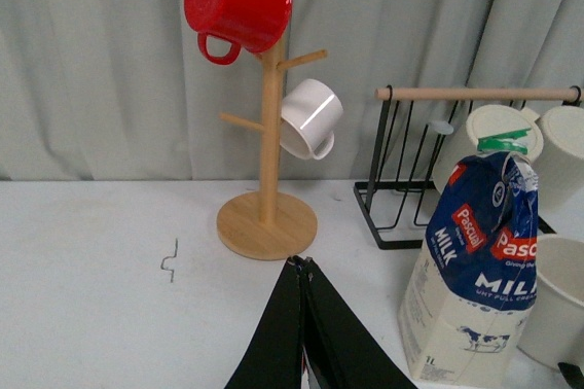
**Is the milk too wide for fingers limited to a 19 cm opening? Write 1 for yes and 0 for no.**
0

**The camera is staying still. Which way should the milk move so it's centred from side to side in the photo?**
Left.

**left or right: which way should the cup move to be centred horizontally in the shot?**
Left.

